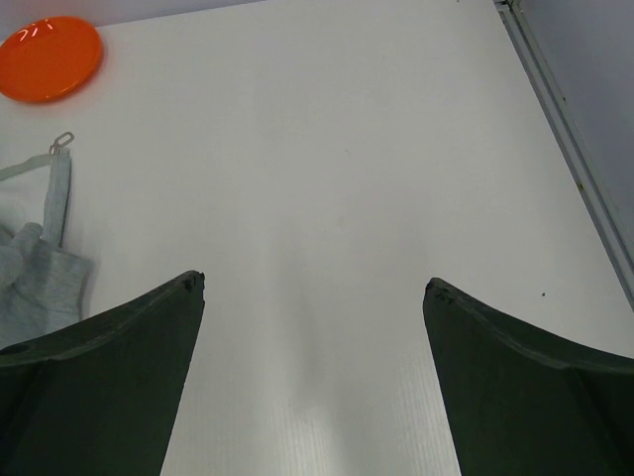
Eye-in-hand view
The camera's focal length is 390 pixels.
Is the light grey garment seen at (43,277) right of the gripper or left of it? left
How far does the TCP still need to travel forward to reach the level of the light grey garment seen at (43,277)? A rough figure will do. roughly 15 centimetres
